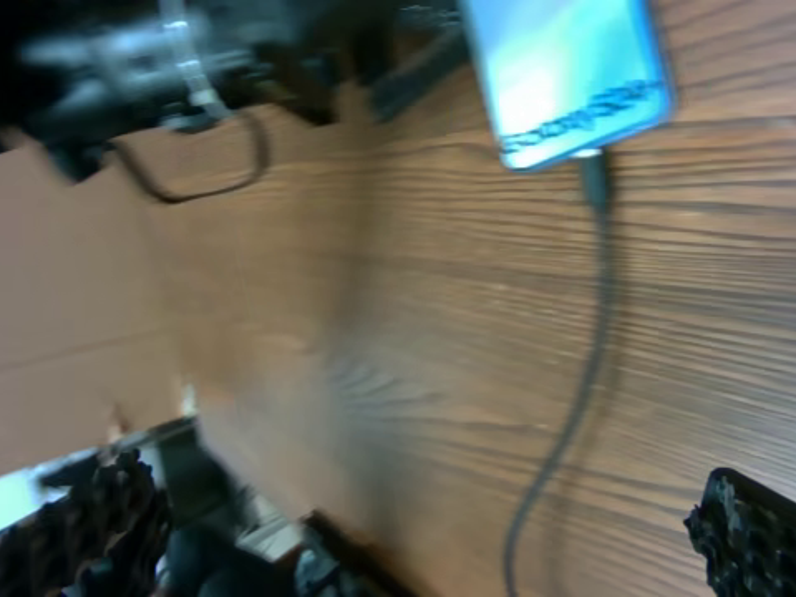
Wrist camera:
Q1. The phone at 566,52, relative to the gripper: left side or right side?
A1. right

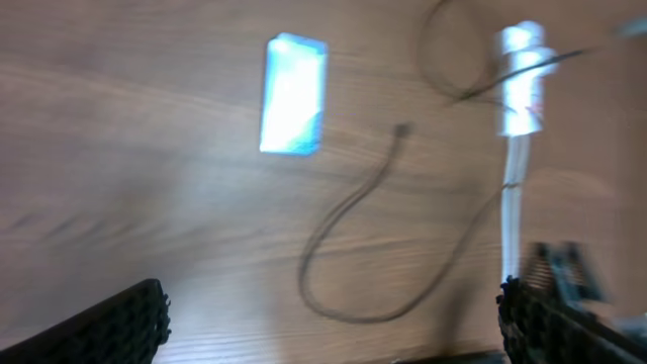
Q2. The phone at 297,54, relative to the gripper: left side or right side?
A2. left

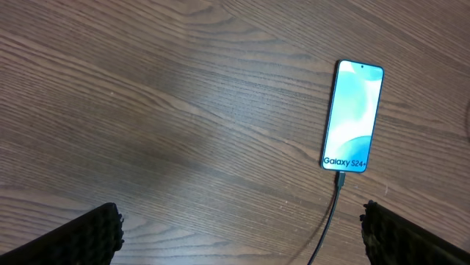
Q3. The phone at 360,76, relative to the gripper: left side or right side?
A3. right

